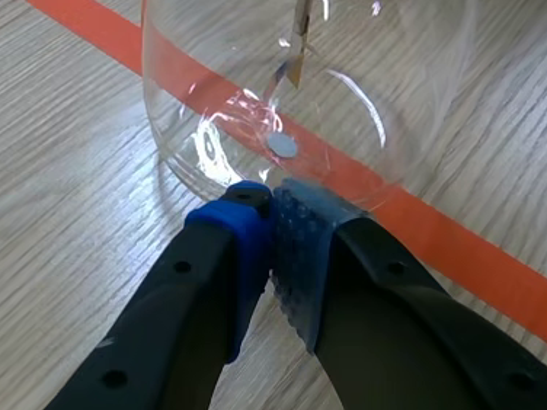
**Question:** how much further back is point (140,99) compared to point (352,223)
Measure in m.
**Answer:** ~0.088 m.

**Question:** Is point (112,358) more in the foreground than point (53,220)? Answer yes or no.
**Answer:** Yes.

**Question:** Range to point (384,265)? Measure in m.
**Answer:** ~0.109 m.

